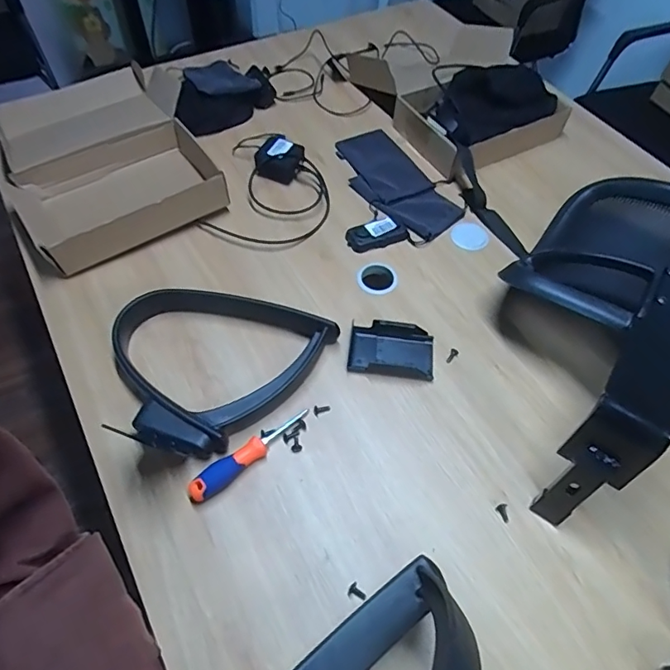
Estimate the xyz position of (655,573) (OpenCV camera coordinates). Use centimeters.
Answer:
(38.9, 28.9, 59.3)

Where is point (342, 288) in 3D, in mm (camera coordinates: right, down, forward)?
(13, -78, 822)

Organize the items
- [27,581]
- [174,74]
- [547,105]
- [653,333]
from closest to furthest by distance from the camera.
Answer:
[27,581] → [653,333] → [547,105] → [174,74]

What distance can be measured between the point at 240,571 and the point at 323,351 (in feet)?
1.036

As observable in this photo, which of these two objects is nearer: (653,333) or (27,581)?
(27,581)

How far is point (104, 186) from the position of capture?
0.967 metres

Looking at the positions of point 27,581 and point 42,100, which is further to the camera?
point 42,100

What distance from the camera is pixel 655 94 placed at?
1.710 metres

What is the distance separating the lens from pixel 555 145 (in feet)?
3.563

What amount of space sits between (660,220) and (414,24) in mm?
801

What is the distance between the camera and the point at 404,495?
0.641m

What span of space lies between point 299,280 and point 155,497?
0.407 metres

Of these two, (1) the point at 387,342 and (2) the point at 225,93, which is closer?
(1) the point at 387,342

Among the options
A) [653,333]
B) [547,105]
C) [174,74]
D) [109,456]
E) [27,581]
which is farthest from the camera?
[174,74]

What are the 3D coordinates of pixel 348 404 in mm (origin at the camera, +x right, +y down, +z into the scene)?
(20, 100, 707)

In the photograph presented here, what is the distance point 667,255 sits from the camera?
862 mm

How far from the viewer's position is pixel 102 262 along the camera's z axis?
0.834 metres

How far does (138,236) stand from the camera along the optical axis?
2.740ft

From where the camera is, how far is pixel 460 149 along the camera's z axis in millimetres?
935

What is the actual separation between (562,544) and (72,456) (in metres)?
1.606

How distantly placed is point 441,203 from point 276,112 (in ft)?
1.456

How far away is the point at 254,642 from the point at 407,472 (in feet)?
0.881

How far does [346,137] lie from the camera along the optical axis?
1.056m
